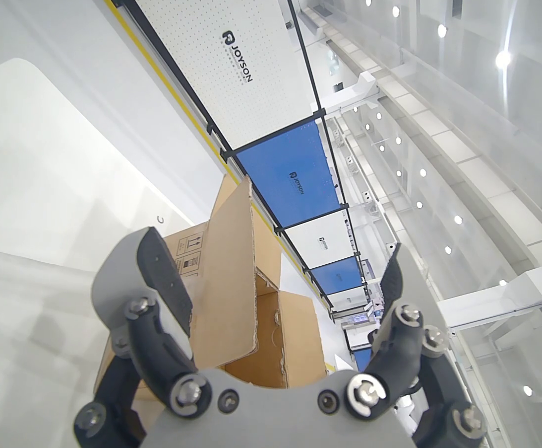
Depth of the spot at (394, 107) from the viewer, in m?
6.7 meters, roughly.
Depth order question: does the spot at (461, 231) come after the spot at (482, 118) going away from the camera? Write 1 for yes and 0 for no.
1
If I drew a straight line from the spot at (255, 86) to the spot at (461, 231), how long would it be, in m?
The distance is about 6.0 meters.
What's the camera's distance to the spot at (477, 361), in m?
Estimated at 5.3 meters.
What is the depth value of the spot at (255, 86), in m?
That's 2.3 meters.
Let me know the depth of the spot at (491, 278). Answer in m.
About 5.0 meters.
